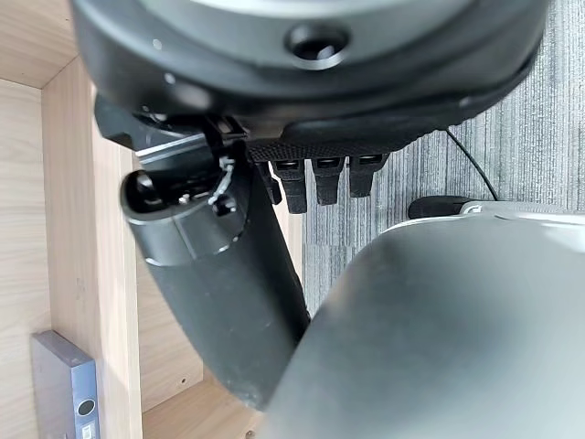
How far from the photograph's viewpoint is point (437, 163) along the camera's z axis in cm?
56.2

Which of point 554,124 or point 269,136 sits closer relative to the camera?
point 269,136

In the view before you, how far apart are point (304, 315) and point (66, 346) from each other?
602 mm

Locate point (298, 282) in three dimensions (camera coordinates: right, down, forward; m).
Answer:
(0.002, 0.015, 0.079)

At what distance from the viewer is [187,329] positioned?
68 millimetres

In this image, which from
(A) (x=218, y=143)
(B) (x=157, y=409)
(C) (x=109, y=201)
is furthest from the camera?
(B) (x=157, y=409)

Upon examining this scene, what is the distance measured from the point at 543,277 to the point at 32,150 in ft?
2.422

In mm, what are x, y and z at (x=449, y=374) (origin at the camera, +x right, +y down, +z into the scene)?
(38, 35, 66)

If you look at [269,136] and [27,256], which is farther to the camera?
[27,256]

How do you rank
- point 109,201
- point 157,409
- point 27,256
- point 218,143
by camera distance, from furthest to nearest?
1. point 157,409
2. point 27,256
3. point 109,201
4. point 218,143

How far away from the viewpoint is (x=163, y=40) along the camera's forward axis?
4.1 centimetres

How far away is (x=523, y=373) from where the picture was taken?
0.065m

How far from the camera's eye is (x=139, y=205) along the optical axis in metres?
0.060

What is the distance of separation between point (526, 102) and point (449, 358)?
0.627m

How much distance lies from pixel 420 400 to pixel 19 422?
0.787 m

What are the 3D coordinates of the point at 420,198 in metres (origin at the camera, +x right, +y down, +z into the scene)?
(0.272, -0.063, 0.578)

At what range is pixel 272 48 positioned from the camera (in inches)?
1.64

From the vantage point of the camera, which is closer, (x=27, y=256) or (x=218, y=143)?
(x=218, y=143)

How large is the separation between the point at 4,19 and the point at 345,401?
536mm

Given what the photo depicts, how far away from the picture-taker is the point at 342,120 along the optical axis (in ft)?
0.183

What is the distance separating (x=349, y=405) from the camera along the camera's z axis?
2.38 inches

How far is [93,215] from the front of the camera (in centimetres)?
42.5

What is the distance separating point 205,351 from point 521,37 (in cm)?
8.8
